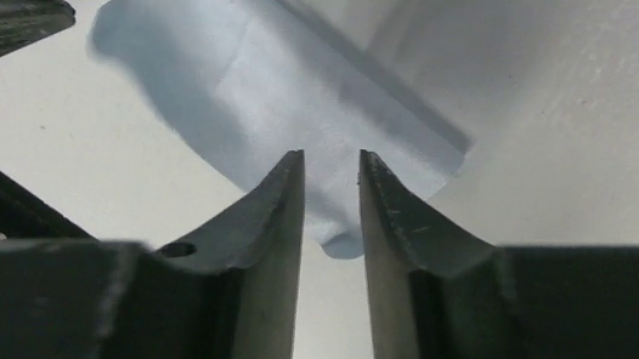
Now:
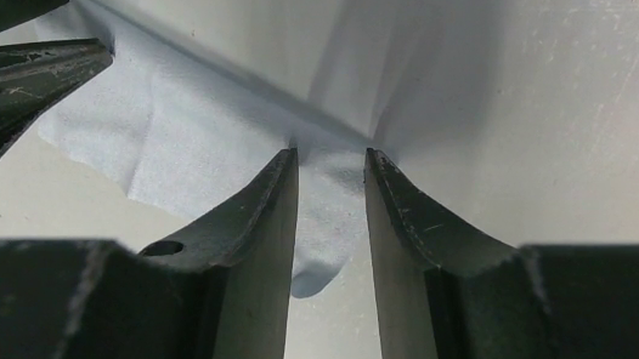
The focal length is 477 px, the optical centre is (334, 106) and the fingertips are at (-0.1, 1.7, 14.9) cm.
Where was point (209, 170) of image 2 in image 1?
[276, 122]
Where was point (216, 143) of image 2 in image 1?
[291, 98]
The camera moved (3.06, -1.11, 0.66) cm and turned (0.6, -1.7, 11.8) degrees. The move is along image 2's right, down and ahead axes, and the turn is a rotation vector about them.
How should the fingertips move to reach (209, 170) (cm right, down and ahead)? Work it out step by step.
Same point in image 1: (276, 122)
Lens distortion: small
Corrected for the turn = (276, 122) rotated by (-0.6, 1.7, -11.8) degrees = (295, 137)
Disparity in x = 295 - 209 = 86 px
Pixels from centre = 295 - 334 = -39 px
Depth = (focal length * move right - pixels from centre * move ahead) / disparity = (477 * 3.06 - (-39) * 0.66) / 86 = (1459.62 - (-25.74)) / 86 = 1485.36 / 86 = 17.3 cm
Right of the camera = (x - centre x) * depth / focal length = (209 - 334) * 17.3 / 477 = -4.5 cm
Down from the camera = (y - centre y) * depth / focal length = (170 - 106) * 17.3 / 477 = 2.3 cm
Offset = (right, down, depth) - fingertips = (-4.5, 2.3, 17.3) - (-0.1, 1.7, 14.9) = (-4.4, 0.6, 2.4) cm
Is that point where the fingertips would close? no
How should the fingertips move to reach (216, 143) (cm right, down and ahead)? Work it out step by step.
Same point in image 1: (291, 98)
Lens distortion: small
Corrected for the turn = (291, 98) rotated by (-0.6, 1.7, -11.8) degrees = (305, 110)
Disparity in x = 305 - 216 = 89 px
Pixels from centre = 305 - 334 = -29 px
Depth = (focal length * move right - pixels from centre * move ahead) / disparity = (477 * 3.06 - (-29) * 0.66) / 89 = (1459.62 - (-19.14)) / 89 = 1478.76 / 89 = 16.6 cm
Right of the camera = (x - centre x) * depth / focal length = (216 - 334) * 16.6 / 477 = -4.1 cm
Down from the camera = (y - centre y) * depth / focal length = (143 - 106) * 16.6 / 477 = 1.3 cm
Offset = (right, down, depth) - fingertips = (-4.1, 1.3, 16.6) - (-0.1, 1.7, 14.9) = (-4.0, -0.4, 1.7) cm
Is that point where the fingertips would close? maybe
